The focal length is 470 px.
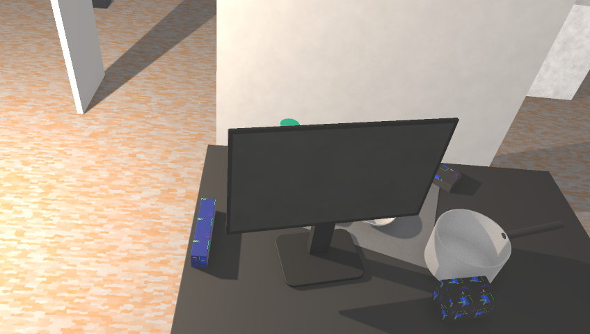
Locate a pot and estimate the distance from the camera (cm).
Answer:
(472,245), 137.5 cm

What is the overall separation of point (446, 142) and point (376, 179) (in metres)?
0.181

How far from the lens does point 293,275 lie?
1217 mm

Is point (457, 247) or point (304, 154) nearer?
point (304, 154)

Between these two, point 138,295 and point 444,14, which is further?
point 138,295

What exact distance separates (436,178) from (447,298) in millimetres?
500

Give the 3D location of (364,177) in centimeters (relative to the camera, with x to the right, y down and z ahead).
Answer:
(16.4, 2.5, 109.9)

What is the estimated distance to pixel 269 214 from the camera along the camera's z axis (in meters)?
1.111

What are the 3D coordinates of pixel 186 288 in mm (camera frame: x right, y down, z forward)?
(-271, 302, 1167)

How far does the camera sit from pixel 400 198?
118.2 centimetres

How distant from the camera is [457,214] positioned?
1.332 m

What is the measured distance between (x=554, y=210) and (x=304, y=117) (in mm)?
974

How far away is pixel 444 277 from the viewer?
124.9 cm

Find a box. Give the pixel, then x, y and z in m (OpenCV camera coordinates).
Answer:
[203,233], at (-0.242, 0.176, 1.241)

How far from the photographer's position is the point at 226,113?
1932 millimetres

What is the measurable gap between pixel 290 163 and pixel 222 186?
0.488m

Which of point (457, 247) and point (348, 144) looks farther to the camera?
point (457, 247)

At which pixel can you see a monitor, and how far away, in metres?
[329, 186], 1.091 metres

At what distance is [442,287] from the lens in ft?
3.836

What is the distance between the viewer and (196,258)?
3.911 ft
